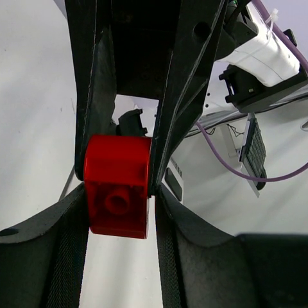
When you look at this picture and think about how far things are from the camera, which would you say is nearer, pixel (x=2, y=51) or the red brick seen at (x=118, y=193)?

The red brick seen at (x=118, y=193).

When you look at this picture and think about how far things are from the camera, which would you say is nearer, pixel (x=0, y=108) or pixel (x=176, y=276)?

Pixel (x=176, y=276).

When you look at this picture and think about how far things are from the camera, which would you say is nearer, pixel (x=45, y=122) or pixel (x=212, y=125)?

Pixel (x=45, y=122).

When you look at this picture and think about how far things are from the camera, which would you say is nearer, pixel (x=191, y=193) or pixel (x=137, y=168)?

Pixel (x=137, y=168).

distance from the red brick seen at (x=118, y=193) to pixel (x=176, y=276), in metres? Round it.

0.06 metres.

